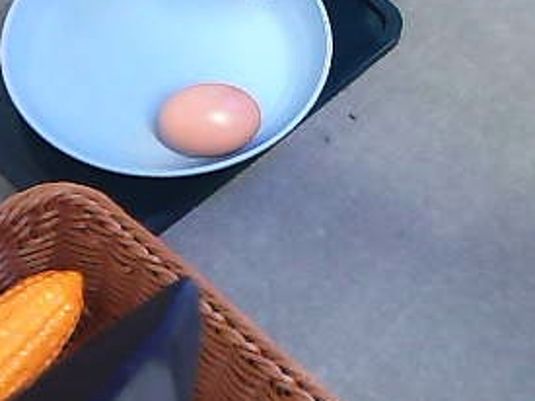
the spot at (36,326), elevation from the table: 2 in
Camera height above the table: 19 in
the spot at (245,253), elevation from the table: 0 in
